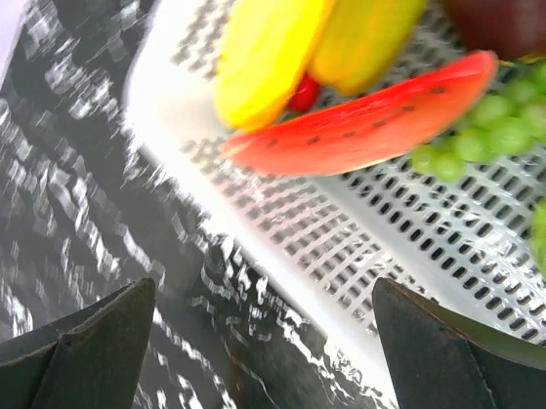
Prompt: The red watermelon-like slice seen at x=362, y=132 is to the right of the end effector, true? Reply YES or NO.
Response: YES

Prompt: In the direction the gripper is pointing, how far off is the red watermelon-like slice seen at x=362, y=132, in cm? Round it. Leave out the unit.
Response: 11

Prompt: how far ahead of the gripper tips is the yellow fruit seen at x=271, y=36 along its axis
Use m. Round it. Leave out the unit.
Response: 0.14

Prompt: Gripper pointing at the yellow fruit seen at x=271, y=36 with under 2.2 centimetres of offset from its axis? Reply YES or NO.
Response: NO

